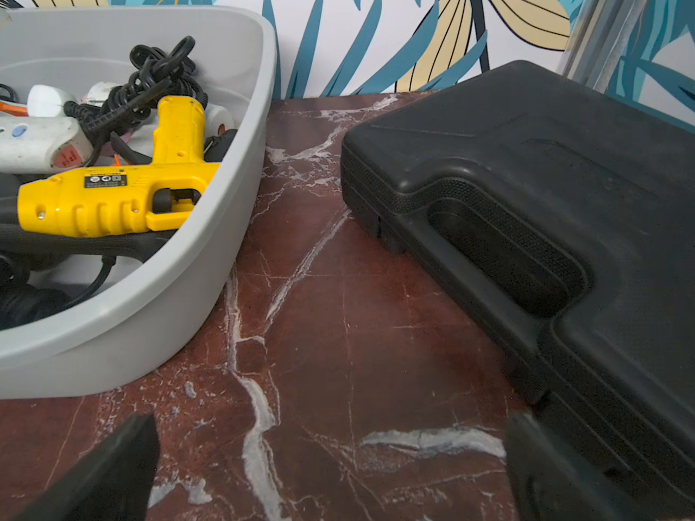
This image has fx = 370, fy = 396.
<question>For alignment with the black carry case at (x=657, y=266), what lateral step should the arm take? Use a full sentence.</question>
<answer>The arm's lateral step to align the jaws with the black carry case is 14.4 cm right.</answer>
<question>Approach-axis distance from fingertips to the black carry case, please. Use a full sentence.</question>
<answer>The approach-axis offset between the TCP and the black carry case is 7.5 cm.</answer>
